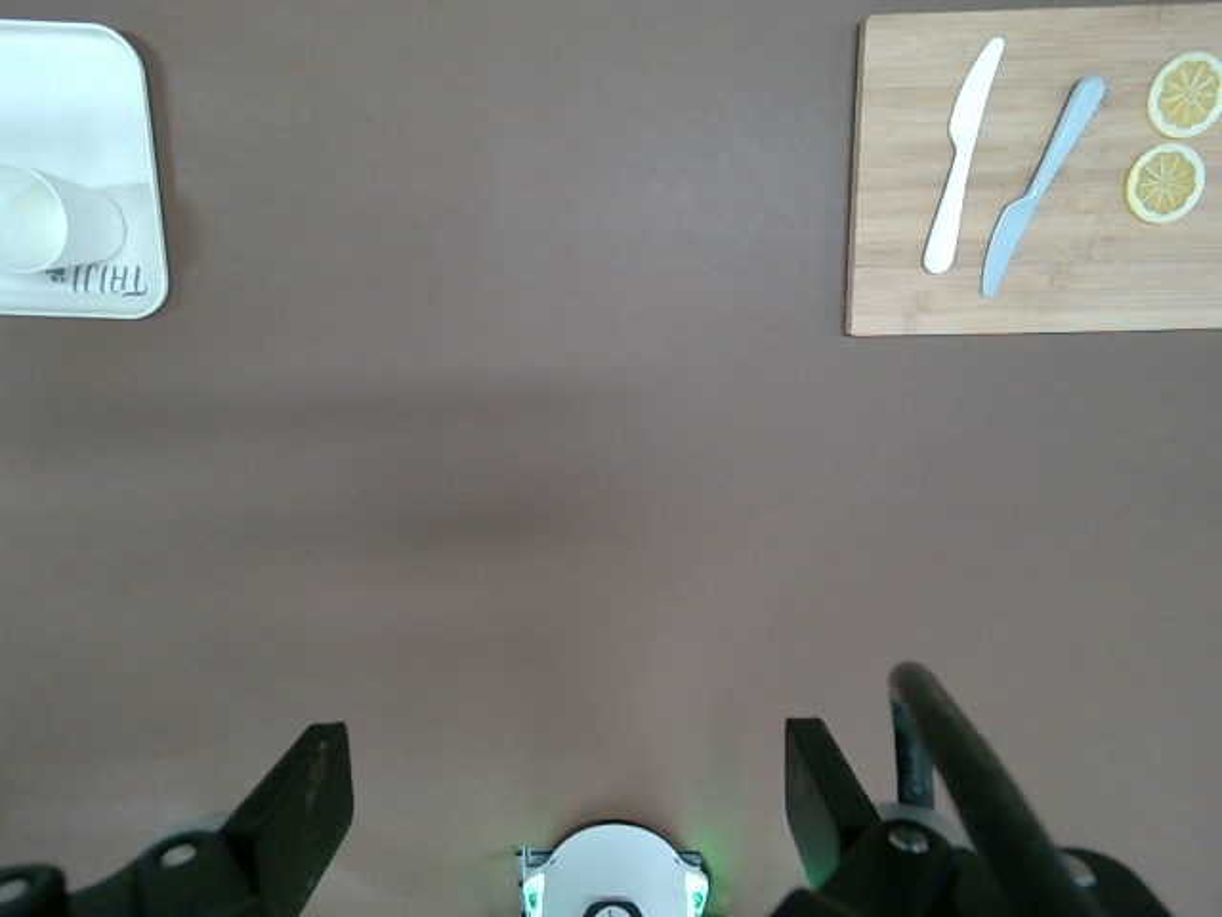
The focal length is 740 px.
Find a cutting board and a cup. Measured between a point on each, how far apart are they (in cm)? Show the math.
Cutting board: at (1093, 268), depth ≈ 60.0 cm
Cup: at (58, 224), depth ≈ 55.3 cm
Difference in the image plane ≈ 81.3 cm
Depth difference = 60.0 - 55.3 = 4.7 cm
Straight-line distance = √(difference in the image plane² + depth difference²) = √(81.3² + 4.7²) = 81.4 cm
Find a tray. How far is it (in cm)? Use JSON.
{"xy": [73, 96], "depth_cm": 57.6}
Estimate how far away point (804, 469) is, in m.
0.649
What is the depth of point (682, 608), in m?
0.683
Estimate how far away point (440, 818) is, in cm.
74.1
